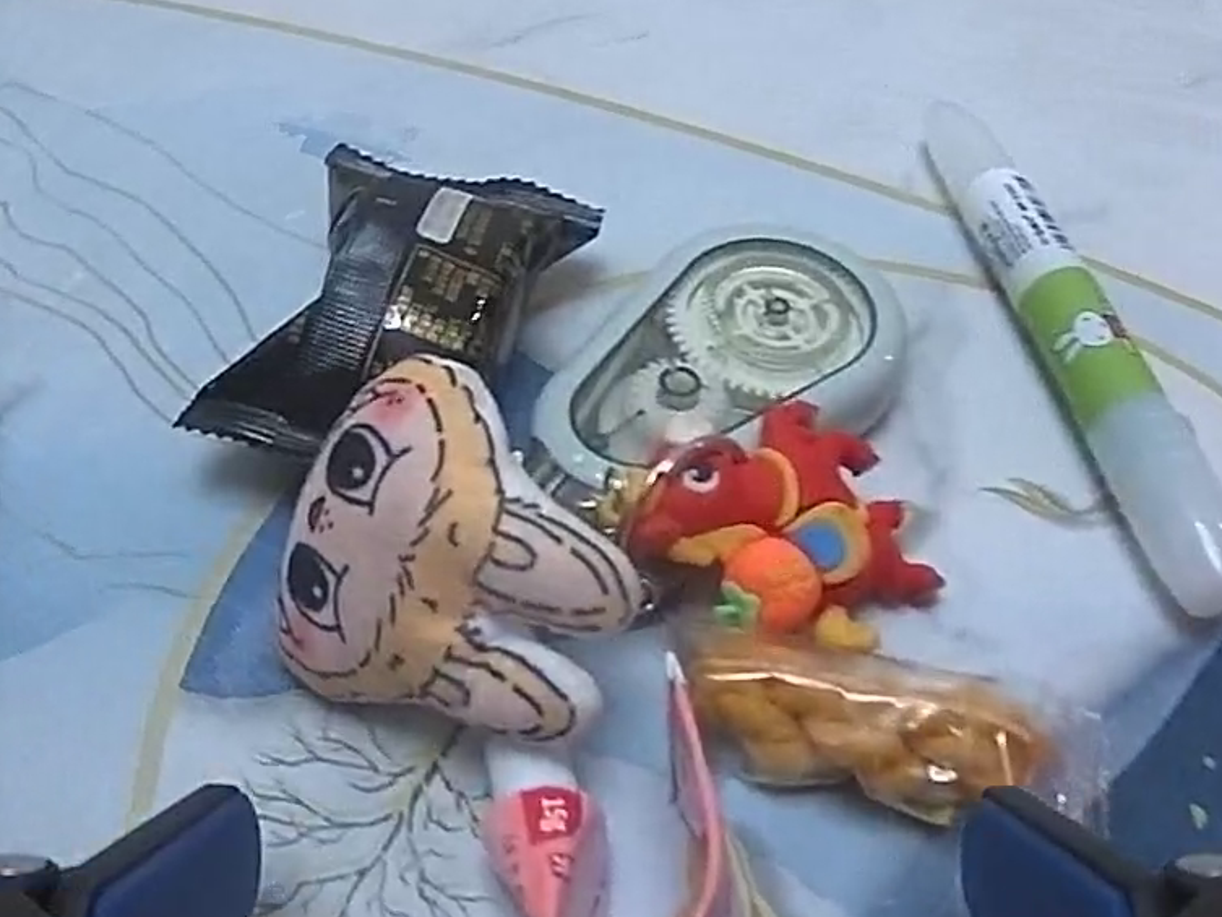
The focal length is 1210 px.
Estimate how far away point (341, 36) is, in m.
0.30
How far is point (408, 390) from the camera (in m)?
0.17
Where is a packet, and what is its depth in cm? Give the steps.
Position in the image: (917, 739)
Edges: (873, 798), (902, 662)
Apparent span = sqrt((902 - 873)^2 + (798 - 662)^2) = 139 px
True span ≈ 2.1 cm
Depth = focal length * true span / apparent span = 1210 * 2.1 / 139 = 18.3 cm
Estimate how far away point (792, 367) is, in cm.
21.7
